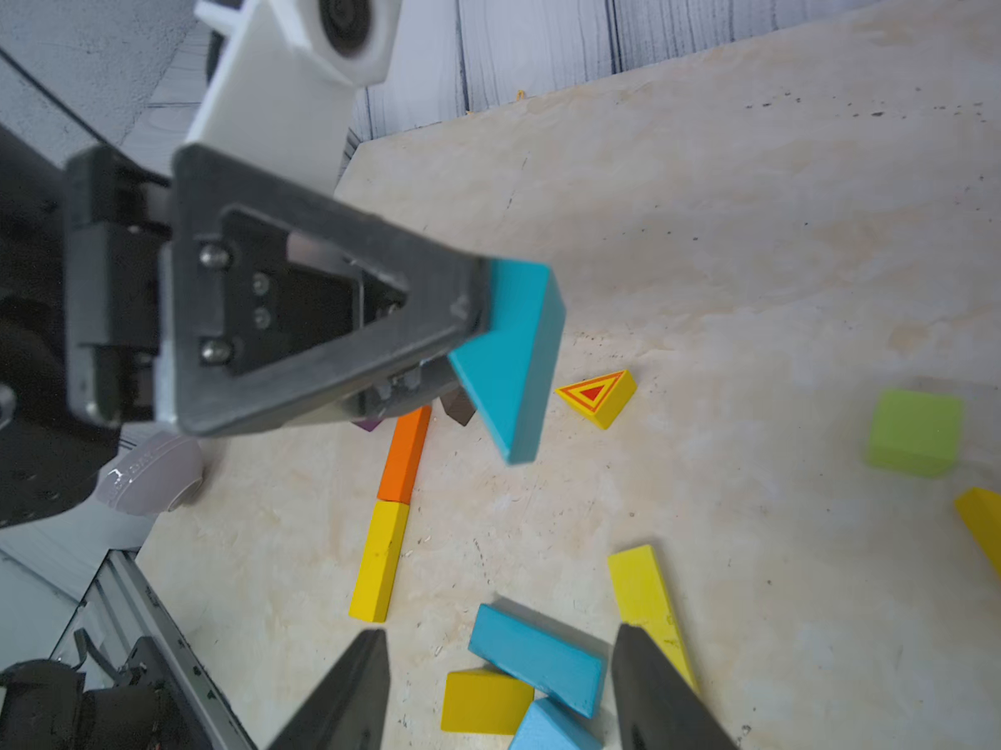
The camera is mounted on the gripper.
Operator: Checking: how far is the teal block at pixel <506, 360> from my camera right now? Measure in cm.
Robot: 8.8 centimeters.
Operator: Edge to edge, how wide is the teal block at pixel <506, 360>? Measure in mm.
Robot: 22 millimeters.
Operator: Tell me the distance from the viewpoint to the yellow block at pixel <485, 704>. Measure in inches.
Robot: 9.8 inches.
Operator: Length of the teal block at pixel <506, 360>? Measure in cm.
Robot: 3.4 centimeters.
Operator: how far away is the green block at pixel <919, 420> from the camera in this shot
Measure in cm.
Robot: 19.5 centimeters.
